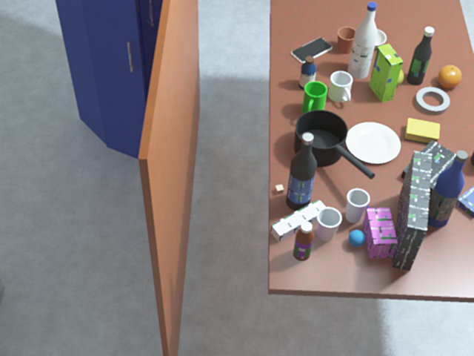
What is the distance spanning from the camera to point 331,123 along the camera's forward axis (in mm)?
2374

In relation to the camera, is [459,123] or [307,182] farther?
[459,123]

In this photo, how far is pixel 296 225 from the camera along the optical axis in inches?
83.62

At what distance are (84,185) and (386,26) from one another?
1522 mm

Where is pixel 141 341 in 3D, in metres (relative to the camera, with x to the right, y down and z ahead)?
(-0.379, 0.645, 2.812)

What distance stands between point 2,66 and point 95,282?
1456mm

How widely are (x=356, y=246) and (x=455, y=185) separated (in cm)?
33.2

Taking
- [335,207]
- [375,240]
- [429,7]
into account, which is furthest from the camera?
[429,7]

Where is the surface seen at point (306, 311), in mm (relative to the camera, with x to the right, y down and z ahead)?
(283, 547, 2914)

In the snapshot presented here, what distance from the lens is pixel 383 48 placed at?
95.22 inches

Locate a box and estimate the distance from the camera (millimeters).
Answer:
(412, 211), 1954 millimeters

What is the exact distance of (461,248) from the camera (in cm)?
213.2

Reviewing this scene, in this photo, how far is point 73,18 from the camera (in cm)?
294.0

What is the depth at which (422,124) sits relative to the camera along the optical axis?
239.3 centimetres

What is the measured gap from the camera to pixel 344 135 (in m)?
2.330

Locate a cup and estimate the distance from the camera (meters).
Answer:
(356,205), 2.183 meters

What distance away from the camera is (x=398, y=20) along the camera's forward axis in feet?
9.176

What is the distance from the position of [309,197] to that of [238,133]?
1.394 meters

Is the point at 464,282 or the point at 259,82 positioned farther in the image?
the point at 259,82
